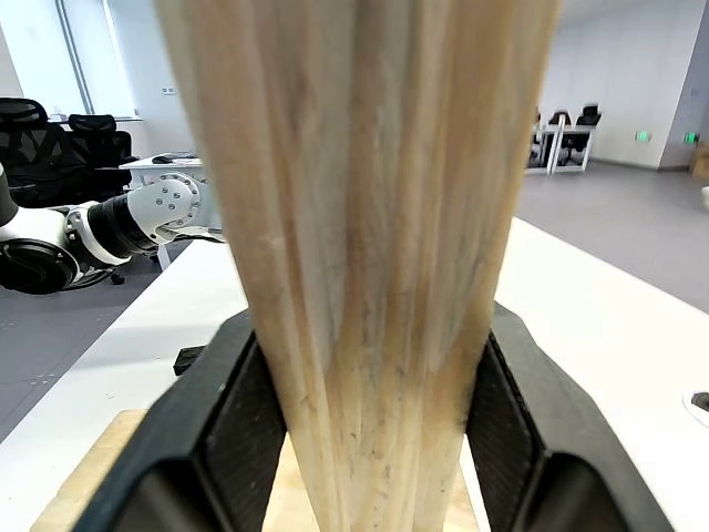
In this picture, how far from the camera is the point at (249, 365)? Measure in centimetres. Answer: The point at (249, 365) appears at a camera distance of 6.3 centimetres.
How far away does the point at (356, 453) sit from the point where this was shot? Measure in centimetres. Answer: Measured from the camera, the point at (356, 453) is 7.9 centimetres away.
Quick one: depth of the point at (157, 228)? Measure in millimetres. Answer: Measured from the camera, the point at (157, 228) is 336 millimetres away.
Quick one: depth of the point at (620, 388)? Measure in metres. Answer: In this image, the depth of the point at (620, 388) is roughly 0.303 metres.
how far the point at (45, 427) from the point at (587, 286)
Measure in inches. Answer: The point at (45, 427) and the point at (587, 286) are 24.7 inches apart.
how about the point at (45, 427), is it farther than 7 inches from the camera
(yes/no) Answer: yes
